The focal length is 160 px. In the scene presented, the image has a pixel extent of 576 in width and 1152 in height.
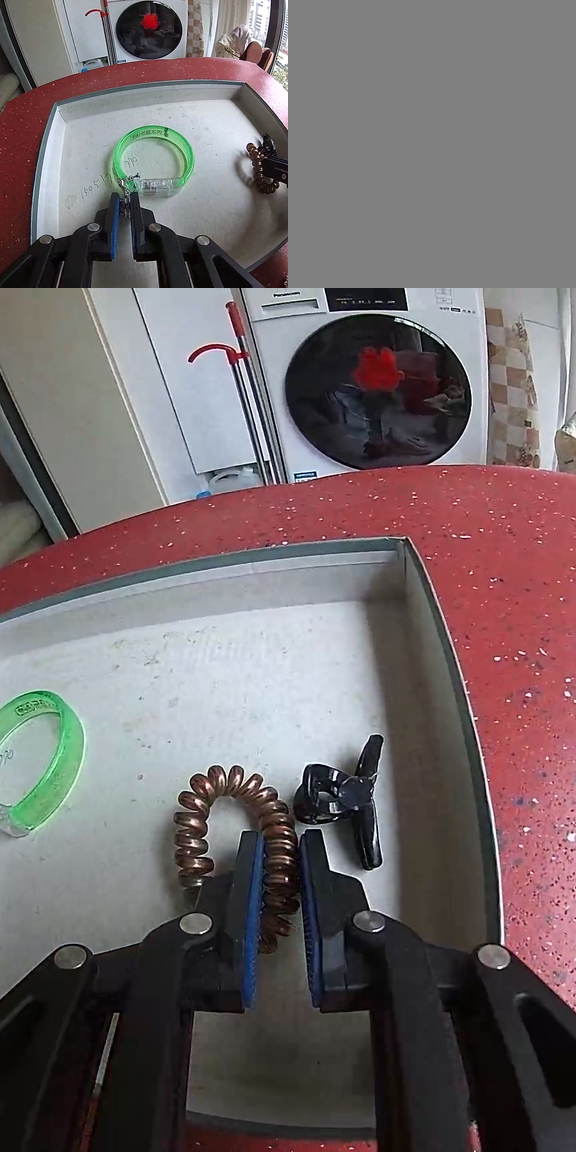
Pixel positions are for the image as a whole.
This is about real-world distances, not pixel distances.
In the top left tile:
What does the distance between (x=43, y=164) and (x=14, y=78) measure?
0.948 meters

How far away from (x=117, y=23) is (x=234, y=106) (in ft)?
3.390

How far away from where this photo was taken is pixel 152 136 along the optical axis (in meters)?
0.168

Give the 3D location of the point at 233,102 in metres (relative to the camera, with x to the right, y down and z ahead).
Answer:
(0.152, -0.072, 0.223)

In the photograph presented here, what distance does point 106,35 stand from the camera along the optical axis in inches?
28.98

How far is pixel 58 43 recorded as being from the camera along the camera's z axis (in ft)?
2.022

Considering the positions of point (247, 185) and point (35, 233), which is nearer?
point (35, 233)

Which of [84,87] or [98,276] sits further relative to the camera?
[84,87]

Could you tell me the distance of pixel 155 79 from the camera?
0.862ft

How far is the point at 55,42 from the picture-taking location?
0.601 meters

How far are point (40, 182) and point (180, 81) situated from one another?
199 mm

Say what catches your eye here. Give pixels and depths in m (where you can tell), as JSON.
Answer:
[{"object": "small silver earring", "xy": [126, 186], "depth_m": 0.124}, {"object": "shallow white tray", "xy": [58, 126], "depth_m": 0.169}, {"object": "brown coil hair tie", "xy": [258, 174]}, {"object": "washing machine", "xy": [146, 23]}, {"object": "green bangle", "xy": [184, 149]}]

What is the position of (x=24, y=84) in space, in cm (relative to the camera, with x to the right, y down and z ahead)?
(-74.5, -40.7, 72.2)

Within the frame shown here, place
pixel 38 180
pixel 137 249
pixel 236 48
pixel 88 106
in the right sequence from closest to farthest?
pixel 137 249
pixel 38 180
pixel 88 106
pixel 236 48

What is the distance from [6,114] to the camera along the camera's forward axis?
233 mm

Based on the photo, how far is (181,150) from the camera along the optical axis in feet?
0.500

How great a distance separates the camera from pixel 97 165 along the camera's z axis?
0.492 ft

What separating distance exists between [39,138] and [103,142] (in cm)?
10.1
